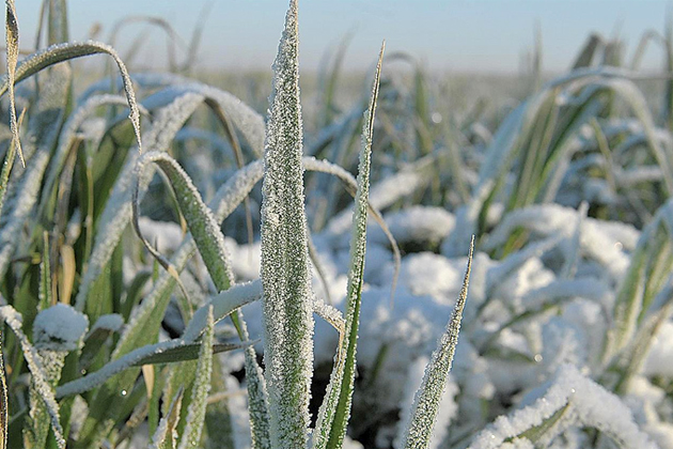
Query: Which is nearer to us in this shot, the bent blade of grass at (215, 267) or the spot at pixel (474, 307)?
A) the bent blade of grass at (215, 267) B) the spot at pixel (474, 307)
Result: A)
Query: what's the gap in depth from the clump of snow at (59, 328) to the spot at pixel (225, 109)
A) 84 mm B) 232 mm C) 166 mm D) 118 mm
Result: A)
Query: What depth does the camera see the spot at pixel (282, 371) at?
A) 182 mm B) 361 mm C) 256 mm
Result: B)
